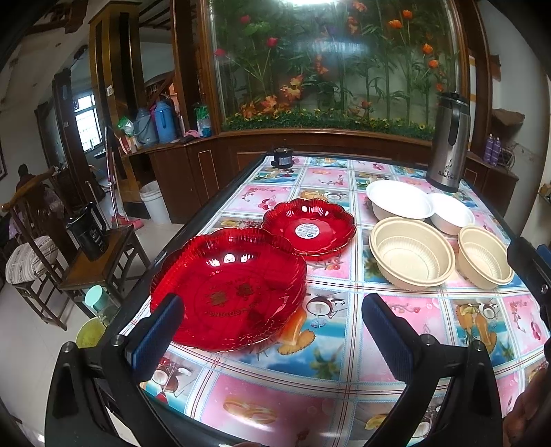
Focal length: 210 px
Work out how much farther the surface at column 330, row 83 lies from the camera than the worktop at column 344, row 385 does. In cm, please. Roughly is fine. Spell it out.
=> eighty-nine centimetres
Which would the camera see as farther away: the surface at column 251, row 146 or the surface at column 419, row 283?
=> the surface at column 251, row 146
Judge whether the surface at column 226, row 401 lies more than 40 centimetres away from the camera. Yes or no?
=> no
